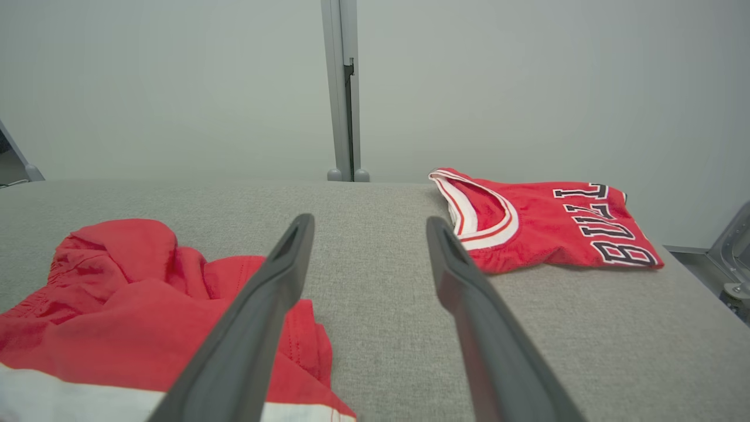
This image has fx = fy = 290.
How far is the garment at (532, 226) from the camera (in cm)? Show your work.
Real span ≈ 21.1 cm
Edges: (451, 218), (647, 239)
Apparent span = √((647 − 451)² + (239 − 218)²) = 197 px
Depth = focal length × real span / apparent span = 290 × 21.1 / 197 = 31.1 cm
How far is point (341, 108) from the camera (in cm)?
65.7
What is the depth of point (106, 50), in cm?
63.0
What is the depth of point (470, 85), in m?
0.60
